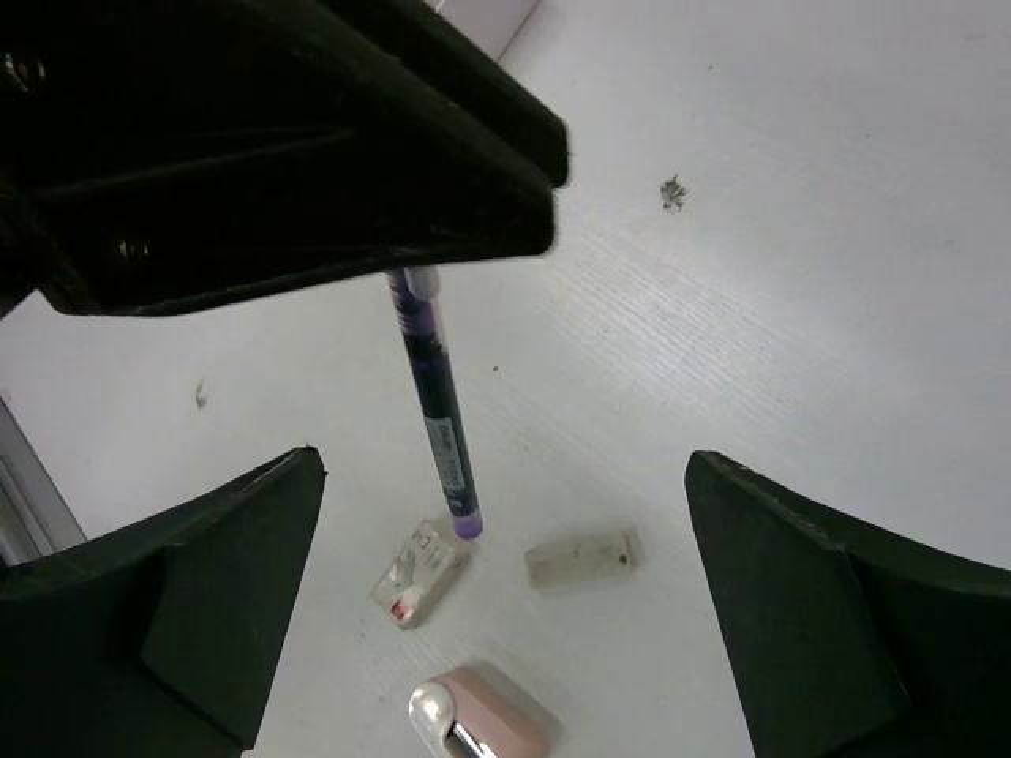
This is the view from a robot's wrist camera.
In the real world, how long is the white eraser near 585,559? 5.3 cm, roughly.
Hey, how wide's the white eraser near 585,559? My estimate is 2.0 cm.
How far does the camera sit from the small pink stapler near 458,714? The camera is 30.6 cm from the small pink stapler near 458,714.
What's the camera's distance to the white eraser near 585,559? Looks like 31.6 cm.
